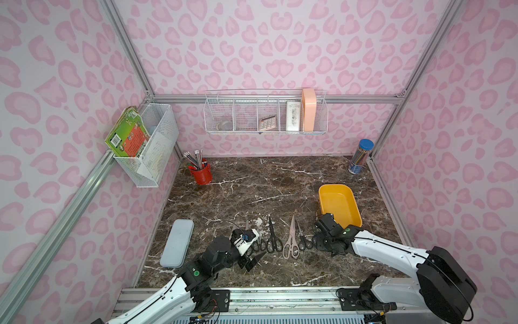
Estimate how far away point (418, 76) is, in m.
0.87
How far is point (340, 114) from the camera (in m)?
1.06
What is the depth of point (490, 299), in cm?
63.1
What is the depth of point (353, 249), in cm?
59.5
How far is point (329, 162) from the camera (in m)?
1.21
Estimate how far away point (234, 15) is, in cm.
74.7
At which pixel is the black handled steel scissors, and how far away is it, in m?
(248, 231), 0.654 m
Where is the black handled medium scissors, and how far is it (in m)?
(304, 243), 0.892 m
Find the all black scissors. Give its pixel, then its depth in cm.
(274, 243), 89.2 cm
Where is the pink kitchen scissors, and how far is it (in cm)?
(291, 246), 87.4 cm
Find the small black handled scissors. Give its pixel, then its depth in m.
(258, 245), 0.890 m
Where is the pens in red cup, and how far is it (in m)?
(197, 162), 1.068 m
